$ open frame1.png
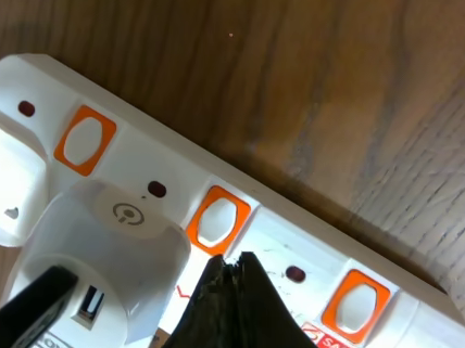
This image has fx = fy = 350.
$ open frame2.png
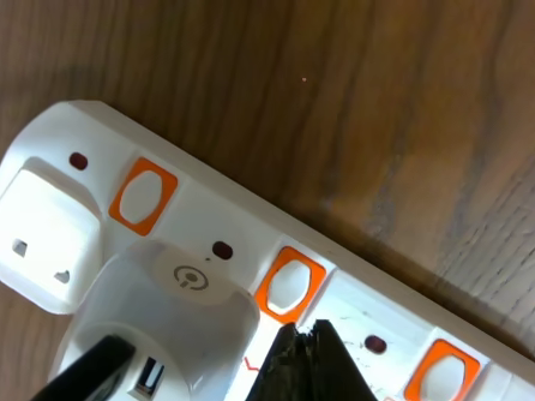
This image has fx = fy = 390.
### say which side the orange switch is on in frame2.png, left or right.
left

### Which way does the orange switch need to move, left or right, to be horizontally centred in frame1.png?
right

